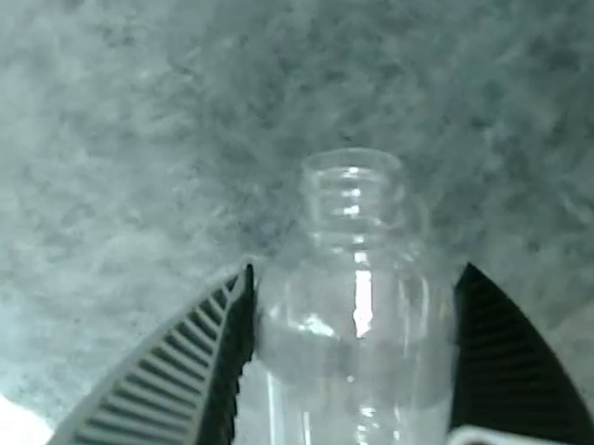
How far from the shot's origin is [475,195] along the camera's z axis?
0.12 meters

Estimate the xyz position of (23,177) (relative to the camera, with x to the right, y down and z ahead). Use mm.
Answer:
(-62, -10, 124)

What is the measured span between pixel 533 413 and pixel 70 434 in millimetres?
70

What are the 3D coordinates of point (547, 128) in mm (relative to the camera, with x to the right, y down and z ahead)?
(55, -21, 116)

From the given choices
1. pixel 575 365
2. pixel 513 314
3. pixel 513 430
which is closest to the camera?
pixel 513 430

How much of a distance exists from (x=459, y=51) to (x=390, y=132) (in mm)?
22

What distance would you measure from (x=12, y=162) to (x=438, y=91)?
96mm

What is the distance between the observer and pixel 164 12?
4.27 inches

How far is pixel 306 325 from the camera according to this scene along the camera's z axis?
0.13 meters

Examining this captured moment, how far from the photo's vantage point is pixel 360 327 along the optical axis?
0.419 ft

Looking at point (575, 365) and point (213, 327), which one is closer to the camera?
point (213, 327)

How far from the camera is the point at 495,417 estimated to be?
79 mm

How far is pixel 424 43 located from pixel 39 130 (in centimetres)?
8.5

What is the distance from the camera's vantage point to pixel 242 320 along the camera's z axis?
114 millimetres

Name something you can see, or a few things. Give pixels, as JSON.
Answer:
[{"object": "uncapped bottle", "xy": [346, 194]}]

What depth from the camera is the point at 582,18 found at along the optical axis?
0.11 m

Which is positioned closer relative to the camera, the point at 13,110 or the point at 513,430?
the point at 513,430

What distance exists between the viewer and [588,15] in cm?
10.6
